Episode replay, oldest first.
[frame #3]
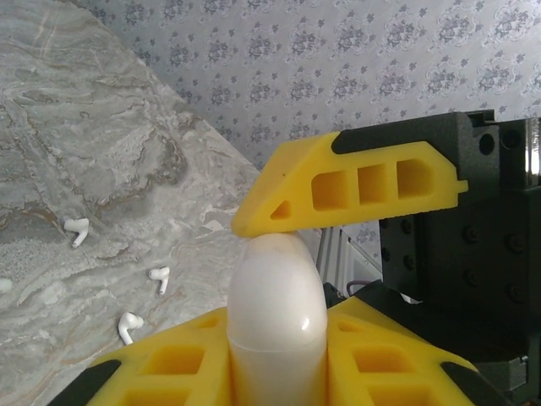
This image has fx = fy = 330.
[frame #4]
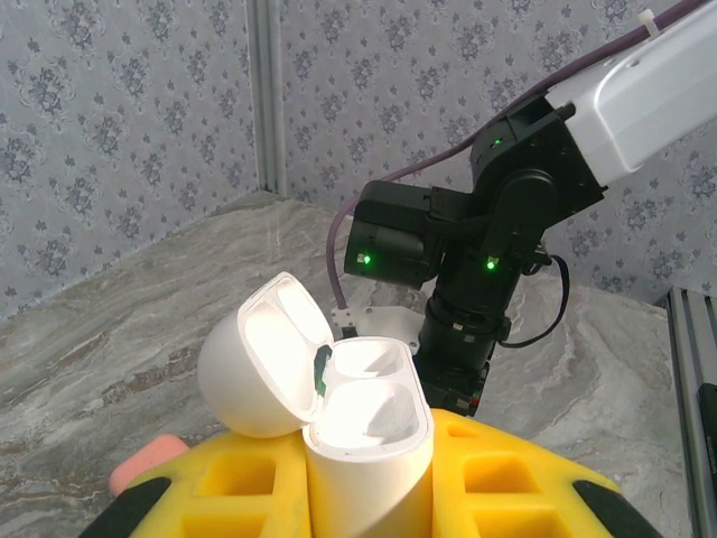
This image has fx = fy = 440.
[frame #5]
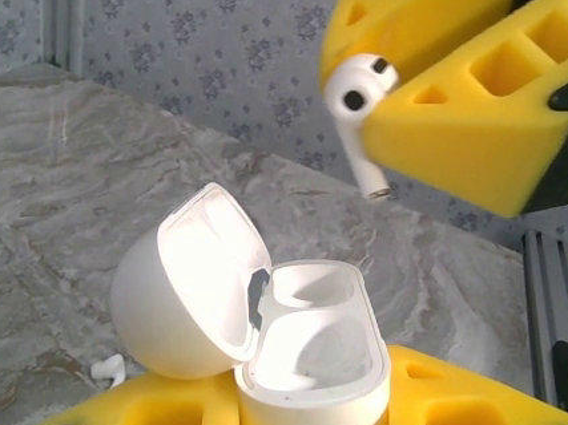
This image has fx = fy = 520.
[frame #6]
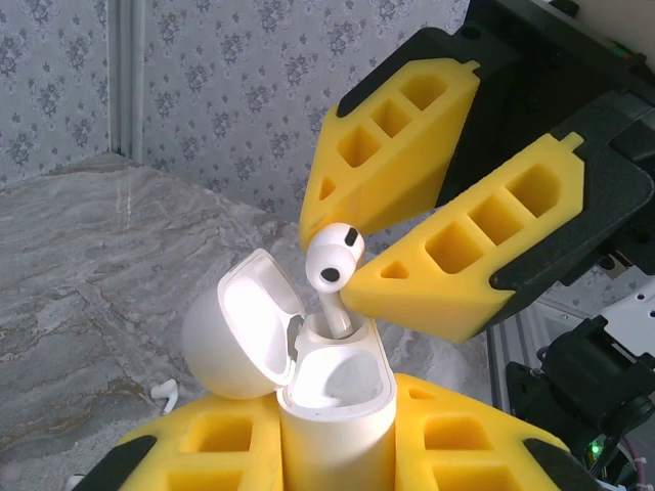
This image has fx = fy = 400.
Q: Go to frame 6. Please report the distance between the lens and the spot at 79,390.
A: 34.7 centimeters.
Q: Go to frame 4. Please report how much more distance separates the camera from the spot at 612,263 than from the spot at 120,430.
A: Depth difference is 29.1 centimeters.
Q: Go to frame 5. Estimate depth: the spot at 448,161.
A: 9.6 centimeters, roughly.
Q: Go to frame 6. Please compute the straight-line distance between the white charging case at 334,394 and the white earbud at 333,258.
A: About 3.0 centimeters apart.
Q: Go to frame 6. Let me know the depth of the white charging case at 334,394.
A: 6.8 centimeters, roughly.
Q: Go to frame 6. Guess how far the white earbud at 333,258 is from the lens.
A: The white earbud at 333,258 sits about 8.7 centimeters away.
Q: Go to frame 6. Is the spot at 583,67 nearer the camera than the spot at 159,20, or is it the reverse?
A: The spot at 583,67 is nearer the lens.
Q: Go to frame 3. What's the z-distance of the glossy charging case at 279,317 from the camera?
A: Roughly 6.5 centimeters.
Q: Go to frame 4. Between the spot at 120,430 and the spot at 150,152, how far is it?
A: Best guess: 41.8 centimeters.
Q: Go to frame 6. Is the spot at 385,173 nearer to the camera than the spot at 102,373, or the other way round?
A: The spot at 385,173 is the nearer one.
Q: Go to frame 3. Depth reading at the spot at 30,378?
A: It's about 25.1 centimeters away.
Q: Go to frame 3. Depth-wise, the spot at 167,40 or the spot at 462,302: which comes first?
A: The spot at 462,302 is nearer.
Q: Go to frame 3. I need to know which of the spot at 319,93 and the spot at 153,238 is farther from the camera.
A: The spot at 319,93 is further.
